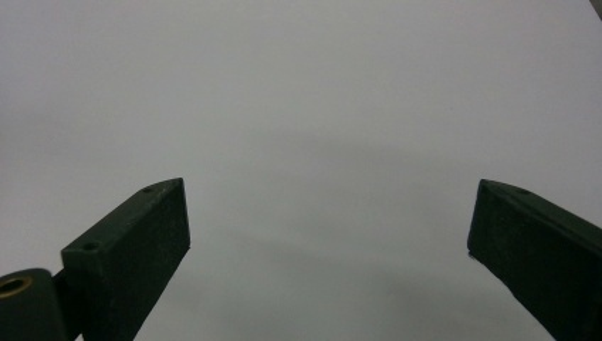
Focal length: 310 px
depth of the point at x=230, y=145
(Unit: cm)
I'd estimate 16.7 cm.
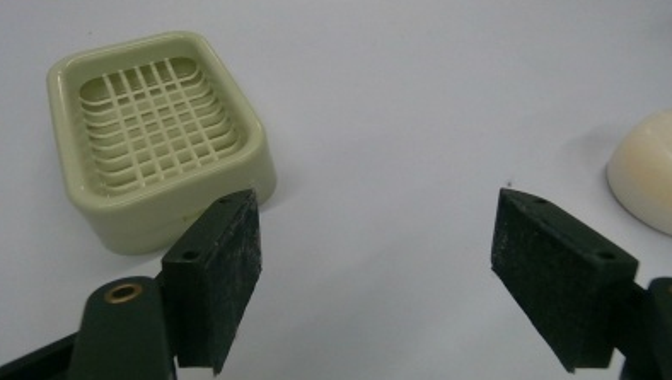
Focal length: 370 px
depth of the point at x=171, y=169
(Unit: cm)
I'd estimate 17.5 cm.
